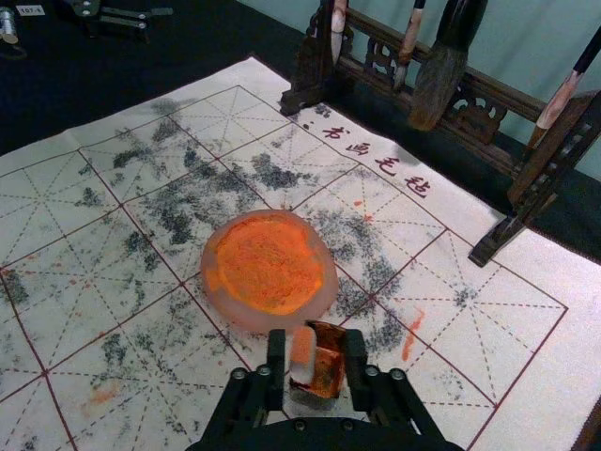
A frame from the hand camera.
**Can you tell how far the surface at column 121, row 194 is from the camera?
[A] 32.4 cm
[B] 20.9 cm**
A

**Compare the depth of the surface at column 472, row 50 and the surface at column 35, row 398. Which is farther?
[A] the surface at column 35, row 398
[B] the surface at column 472, row 50**
B

**Let me know the depth of the surface at column 547, row 202.
[A] 64.1 cm
[B] 29.7 cm
[C] 6.4 cm
[D] 13.8 cm**
B

